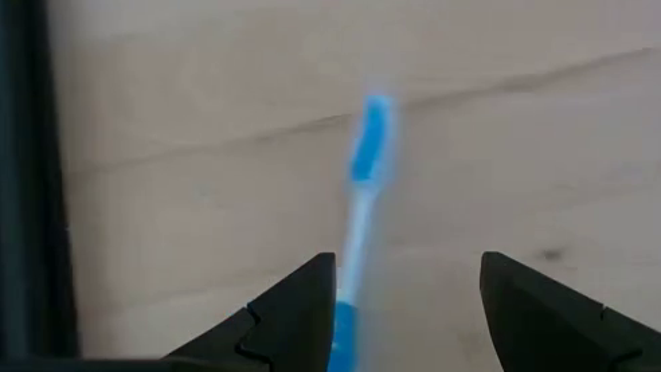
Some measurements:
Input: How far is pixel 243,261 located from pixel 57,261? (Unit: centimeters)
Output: Taking depth into account, pixel 243,261 and pixel 57,261 are 5.3 centimeters apart.
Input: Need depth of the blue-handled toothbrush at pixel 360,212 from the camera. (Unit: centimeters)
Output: Looking through the camera, the blue-handled toothbrush at pixel 360,212 is about 13.7 centimeters away.
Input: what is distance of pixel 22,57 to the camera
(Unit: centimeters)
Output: Seen from the camera, pixel 22,57 lies at a depth of 14.2 centimeters.
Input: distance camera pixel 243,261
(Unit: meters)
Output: The camera is separated from pixel 243,261 by 0.137 meters.
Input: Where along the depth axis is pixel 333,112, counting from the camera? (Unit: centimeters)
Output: Seen from the camera, pixel 333,112 lies at a depth of 14.5 centimeters.
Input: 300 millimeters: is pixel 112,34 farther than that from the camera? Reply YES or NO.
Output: NO
